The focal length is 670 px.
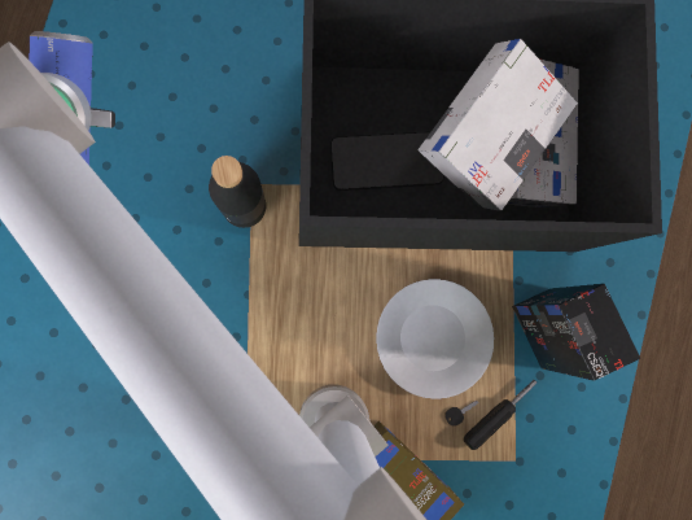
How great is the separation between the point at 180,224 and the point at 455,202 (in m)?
0.375

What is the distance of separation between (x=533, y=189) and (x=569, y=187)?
63 millimetres

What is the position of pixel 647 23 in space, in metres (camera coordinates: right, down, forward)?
(0.325, -0.255, 0.736)

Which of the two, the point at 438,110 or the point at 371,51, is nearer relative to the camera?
the point at 371,51

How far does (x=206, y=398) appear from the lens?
28.1 centimetres

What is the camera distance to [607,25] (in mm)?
792

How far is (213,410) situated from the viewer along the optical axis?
0.279m

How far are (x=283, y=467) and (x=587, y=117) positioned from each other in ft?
2.448

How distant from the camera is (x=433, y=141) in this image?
73.1 cm

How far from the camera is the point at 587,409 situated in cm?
92.2

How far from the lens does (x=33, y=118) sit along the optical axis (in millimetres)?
345

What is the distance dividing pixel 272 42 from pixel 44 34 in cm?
40.7

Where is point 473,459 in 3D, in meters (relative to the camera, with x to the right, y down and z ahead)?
(0.169, 0.264, 0.905)

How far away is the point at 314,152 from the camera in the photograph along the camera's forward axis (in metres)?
0.918

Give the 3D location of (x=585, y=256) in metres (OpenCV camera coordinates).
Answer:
(0.328, -0.006, 0.938)

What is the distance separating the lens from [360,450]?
51.0 centimetres

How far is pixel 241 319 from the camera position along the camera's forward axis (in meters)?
0.898

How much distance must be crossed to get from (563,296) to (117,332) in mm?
625

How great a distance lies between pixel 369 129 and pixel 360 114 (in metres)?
0.024
